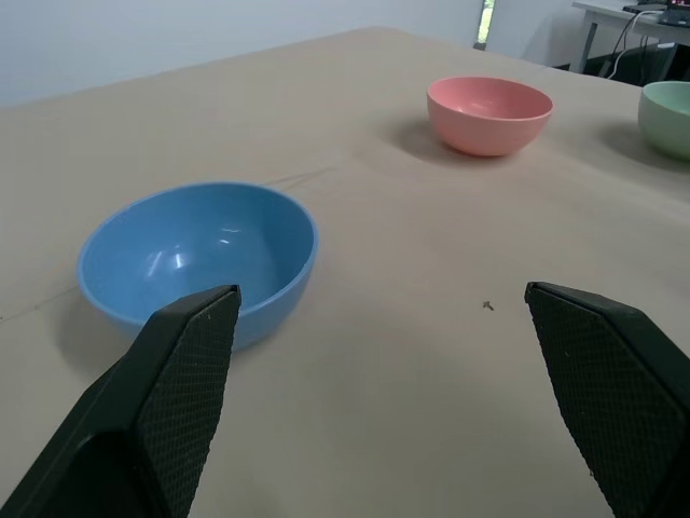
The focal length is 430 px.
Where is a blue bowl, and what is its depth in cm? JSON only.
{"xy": [199, 260], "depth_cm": 29.6}
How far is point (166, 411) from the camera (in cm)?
6.4
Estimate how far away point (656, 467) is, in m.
0.062
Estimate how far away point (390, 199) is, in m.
0.384
